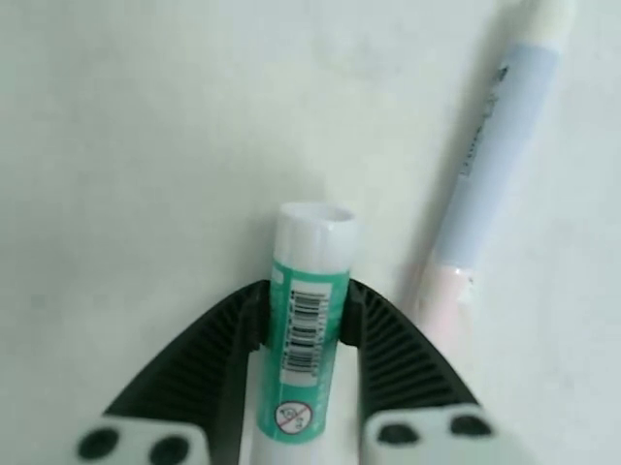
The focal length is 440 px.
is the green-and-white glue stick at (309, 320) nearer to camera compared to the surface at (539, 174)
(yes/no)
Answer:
yes
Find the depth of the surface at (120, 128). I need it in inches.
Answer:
5.7
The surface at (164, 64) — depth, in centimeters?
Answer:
13.9
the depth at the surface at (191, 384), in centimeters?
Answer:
9.2
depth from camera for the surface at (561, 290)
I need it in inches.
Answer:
6.7
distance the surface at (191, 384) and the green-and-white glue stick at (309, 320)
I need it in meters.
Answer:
0.045
